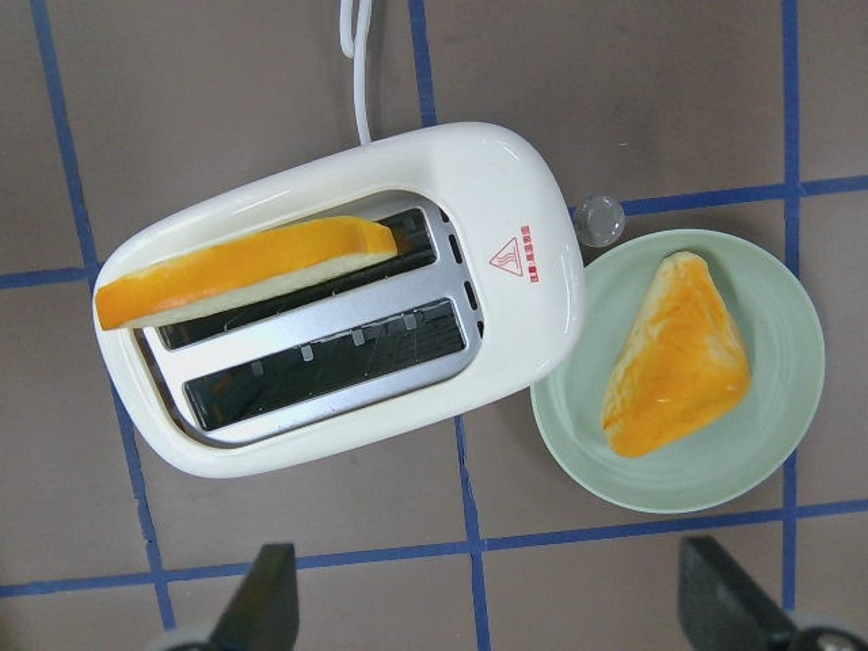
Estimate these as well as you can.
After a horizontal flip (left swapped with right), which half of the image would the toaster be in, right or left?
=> right
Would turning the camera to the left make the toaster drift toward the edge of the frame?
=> no
